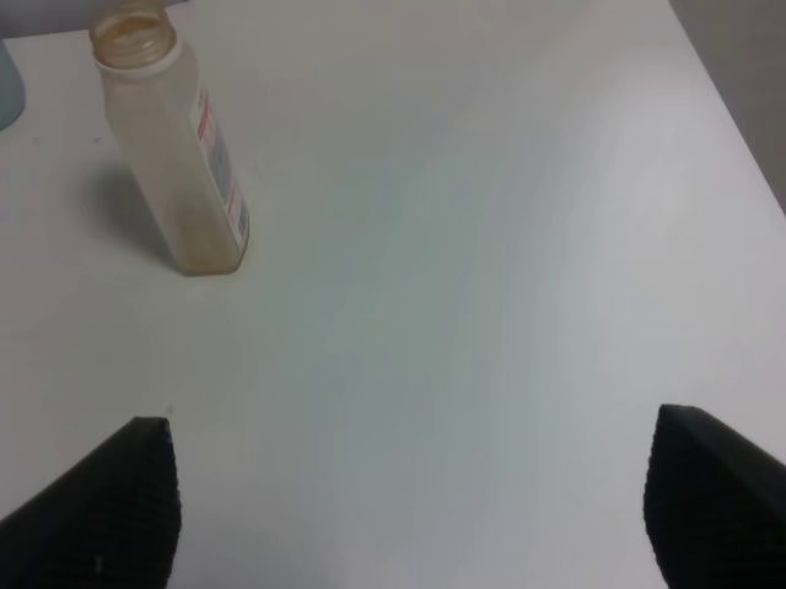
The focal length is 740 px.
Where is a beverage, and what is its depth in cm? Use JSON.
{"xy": [210, 253], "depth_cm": 39.9}
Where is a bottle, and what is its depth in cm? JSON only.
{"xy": [173, 160], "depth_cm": 34.5}
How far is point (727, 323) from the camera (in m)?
0.376
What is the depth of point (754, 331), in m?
0.372
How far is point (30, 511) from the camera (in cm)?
8.7
